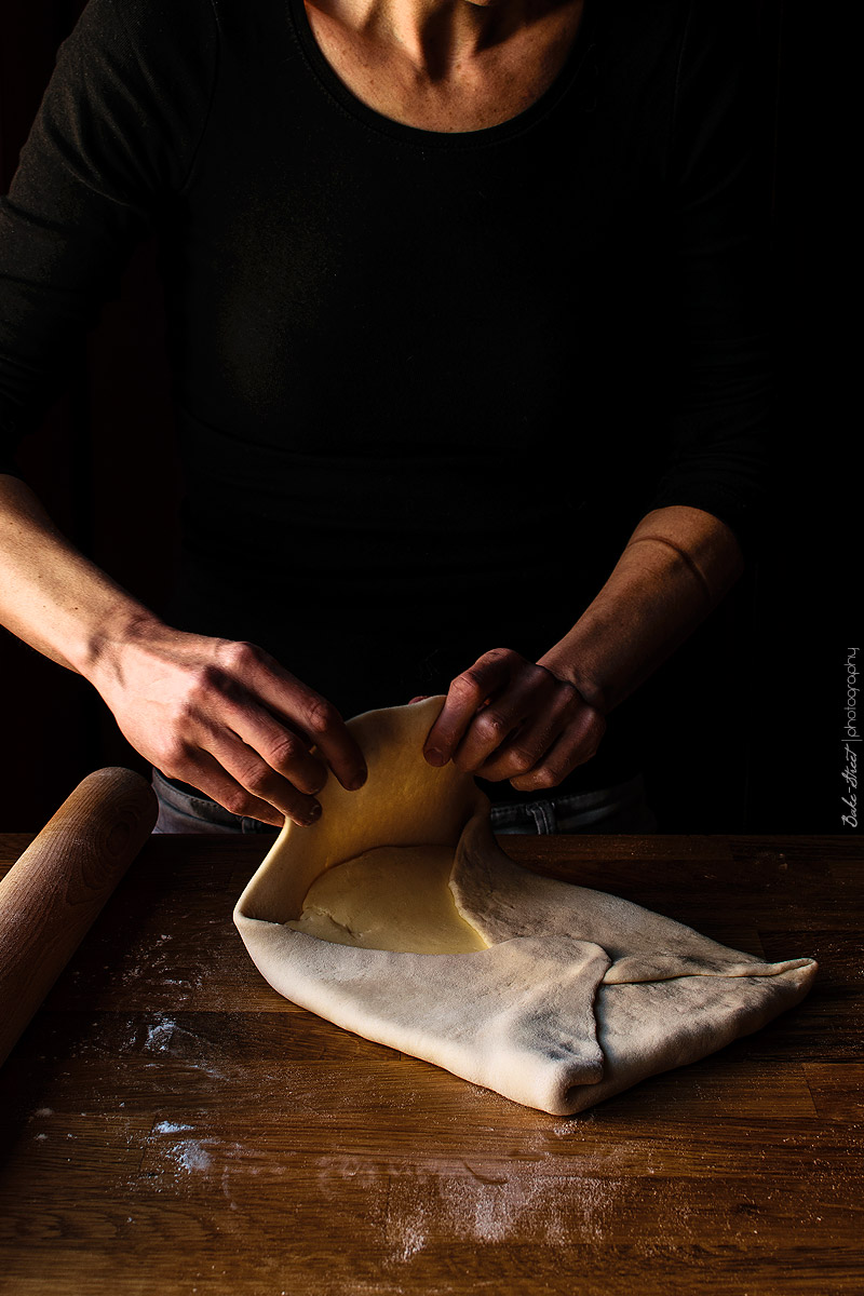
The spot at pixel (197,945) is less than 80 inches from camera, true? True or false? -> true
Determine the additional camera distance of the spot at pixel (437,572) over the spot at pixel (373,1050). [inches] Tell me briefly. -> I'd say 10.5 inches.
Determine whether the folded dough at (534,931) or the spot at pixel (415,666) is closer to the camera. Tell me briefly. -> It looks like the folded dough at (534,931) is nearer.
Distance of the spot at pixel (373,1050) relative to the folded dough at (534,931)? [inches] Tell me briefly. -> About 5.5 inches, straight-line.
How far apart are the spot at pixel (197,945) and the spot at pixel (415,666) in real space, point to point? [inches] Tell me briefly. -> ~11.1 inches
